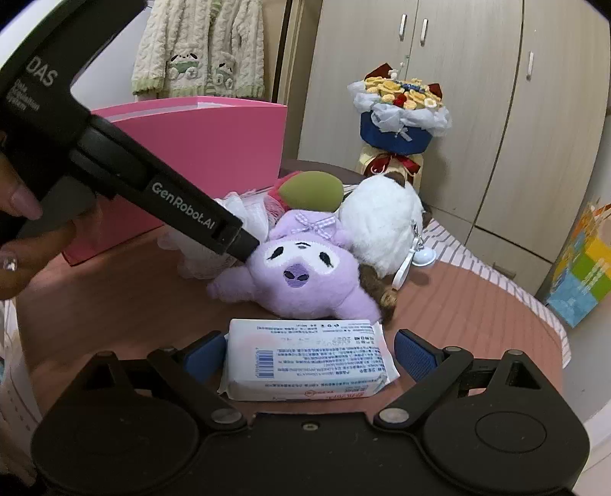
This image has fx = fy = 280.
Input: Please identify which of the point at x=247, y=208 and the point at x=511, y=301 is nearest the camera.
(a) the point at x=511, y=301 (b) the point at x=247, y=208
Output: b
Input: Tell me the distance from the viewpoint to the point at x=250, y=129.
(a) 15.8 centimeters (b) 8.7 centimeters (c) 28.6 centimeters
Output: c
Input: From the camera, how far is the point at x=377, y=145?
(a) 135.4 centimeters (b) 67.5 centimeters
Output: b
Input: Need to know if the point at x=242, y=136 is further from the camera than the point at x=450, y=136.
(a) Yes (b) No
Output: b
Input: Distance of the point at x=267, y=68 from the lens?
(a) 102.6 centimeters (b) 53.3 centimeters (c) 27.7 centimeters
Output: a
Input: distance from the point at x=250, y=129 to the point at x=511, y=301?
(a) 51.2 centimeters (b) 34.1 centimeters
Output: b
